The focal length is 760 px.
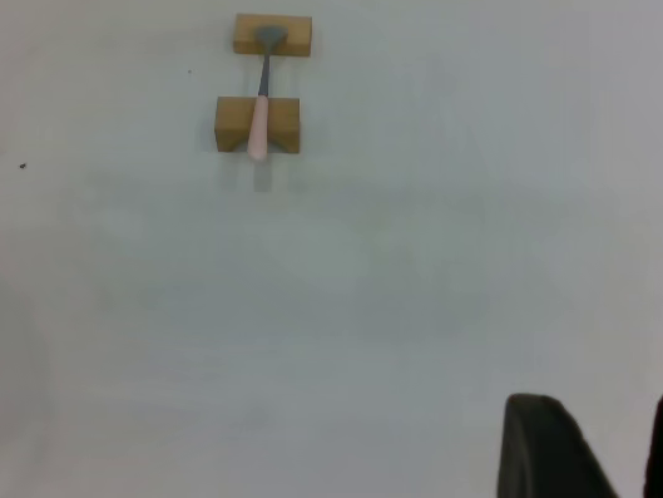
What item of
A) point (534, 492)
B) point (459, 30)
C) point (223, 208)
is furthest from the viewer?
point (459, 30)

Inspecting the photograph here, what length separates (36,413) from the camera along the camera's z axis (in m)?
0.469

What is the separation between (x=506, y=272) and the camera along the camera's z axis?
1.766ft

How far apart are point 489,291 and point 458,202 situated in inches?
2.88

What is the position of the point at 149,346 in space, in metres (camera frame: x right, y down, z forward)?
(-0.118, 0.064, 0.495)

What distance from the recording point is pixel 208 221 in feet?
1.780

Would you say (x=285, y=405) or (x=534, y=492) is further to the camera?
(x=285, y=405)

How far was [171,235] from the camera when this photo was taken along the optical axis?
535 mm

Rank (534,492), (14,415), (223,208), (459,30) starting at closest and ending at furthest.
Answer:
(534,492) → (14,415) → (223,208) → (459,30)

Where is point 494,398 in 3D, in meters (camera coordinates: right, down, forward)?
(0.104, 0.095, 0.494)

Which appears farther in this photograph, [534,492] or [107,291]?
[107,291]

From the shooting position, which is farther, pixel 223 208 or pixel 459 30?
pixel 459 30

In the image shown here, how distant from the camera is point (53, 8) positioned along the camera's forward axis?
63.0 cm

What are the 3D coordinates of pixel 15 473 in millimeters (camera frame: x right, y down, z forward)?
(-188, 133, 452)

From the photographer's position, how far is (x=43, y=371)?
1.581 ft

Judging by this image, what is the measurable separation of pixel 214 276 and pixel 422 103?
220mm

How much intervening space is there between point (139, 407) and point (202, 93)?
0.833 feet

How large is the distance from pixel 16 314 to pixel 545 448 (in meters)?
0.461

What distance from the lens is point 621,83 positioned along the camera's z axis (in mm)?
629

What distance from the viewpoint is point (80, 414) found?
47.1 centimetres

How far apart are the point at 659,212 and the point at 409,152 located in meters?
0.186

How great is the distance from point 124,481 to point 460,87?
0.387 m

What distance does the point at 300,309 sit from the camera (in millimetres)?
515
